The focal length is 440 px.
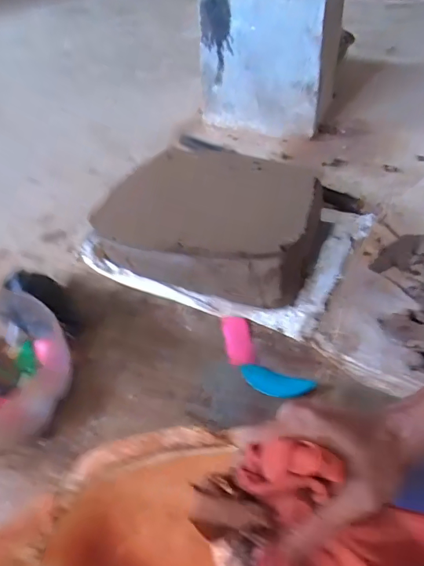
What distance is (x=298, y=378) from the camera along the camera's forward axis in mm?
724

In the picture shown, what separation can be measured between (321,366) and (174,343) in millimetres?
256

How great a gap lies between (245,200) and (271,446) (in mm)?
766

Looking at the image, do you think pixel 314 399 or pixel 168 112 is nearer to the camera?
pixel 314 399

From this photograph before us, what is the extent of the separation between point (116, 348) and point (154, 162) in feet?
1.503

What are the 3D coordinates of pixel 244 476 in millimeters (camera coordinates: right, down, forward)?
(22, 130, 298)

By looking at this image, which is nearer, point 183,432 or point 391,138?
point 183,432

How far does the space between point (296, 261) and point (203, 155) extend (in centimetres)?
35.8

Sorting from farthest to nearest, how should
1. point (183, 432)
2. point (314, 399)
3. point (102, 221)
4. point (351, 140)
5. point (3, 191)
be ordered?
point (351, 140) > point (3, 191) > point (102, 221) > point (314, 399) > point (183, 432)

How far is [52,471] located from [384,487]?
1.526 ft

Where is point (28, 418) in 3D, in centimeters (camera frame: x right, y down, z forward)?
(-26.1, 19.2, 63.2)

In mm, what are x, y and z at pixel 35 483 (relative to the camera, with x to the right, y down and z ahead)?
(-236, 268, 593)

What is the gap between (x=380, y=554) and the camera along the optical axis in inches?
11.89

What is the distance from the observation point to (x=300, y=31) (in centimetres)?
119.4

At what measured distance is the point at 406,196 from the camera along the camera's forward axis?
113.2 cm

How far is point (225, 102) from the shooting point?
4.538ft

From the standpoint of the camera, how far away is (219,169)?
102.9 cm

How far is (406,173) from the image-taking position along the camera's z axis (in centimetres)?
124.1

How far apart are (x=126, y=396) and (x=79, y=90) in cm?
154.4

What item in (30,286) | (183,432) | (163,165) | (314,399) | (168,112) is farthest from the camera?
(168,112)

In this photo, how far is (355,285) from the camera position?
34.40 inches

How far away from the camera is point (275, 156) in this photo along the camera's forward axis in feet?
4.323

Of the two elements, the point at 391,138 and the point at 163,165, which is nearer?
the point at 163,165
